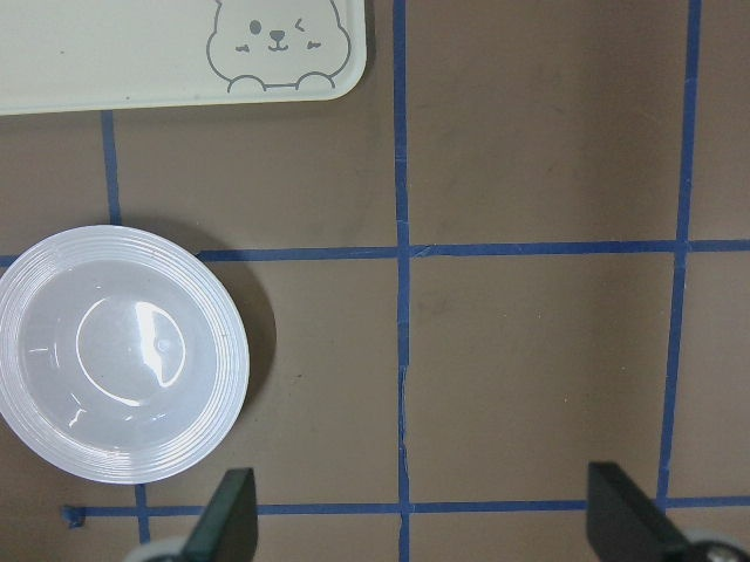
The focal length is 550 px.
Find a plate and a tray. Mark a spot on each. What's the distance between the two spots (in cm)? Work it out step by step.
Plate: at (118, 369), depth: about 48.3 cm
Tray: at (118, 60), depth: about 44.5 cm
Offset across the image: about 26.0 cm
Depth offset = 48.3 - 44.5 = 3.8 cm
Total distance = sqrt(offset across the image^2 + depth offset^2) = sqrt(26.0^2 + 3.8^2) = 26.3 cm
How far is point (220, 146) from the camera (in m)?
0.457
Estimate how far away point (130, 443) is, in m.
0.478
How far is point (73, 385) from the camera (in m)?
0.479
